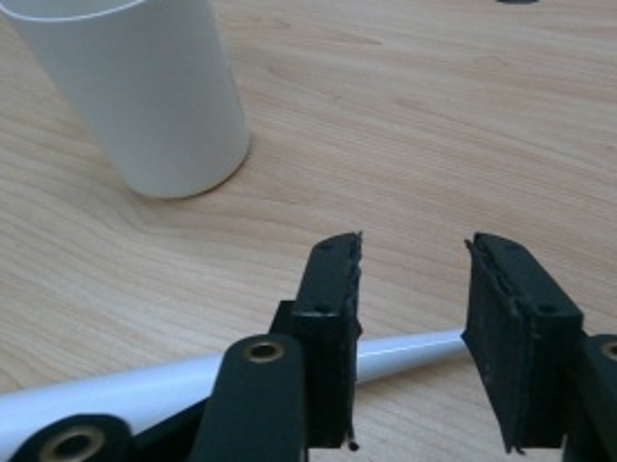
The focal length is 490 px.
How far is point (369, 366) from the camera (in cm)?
16.8
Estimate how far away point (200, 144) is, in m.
0.223
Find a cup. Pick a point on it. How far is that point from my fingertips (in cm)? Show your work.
Where the fingertips would meet: at (412, 270), depth ≈ 11.2 cm
Cup: at (117, 32), depth ≈ 17.0 cm
Ahead = object depth - fingertip depth = 17.0 - 11.2 = 5.8 cm
Right of the fingertips ≈ -9.9 cm
Down from the fingertips ≈ -8.0 cm
Distance = √(ahead² + right² + down²) = √(5.8² + (-9.9)² + (-8.0)²) = 14.0 cm
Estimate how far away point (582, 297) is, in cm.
19.3
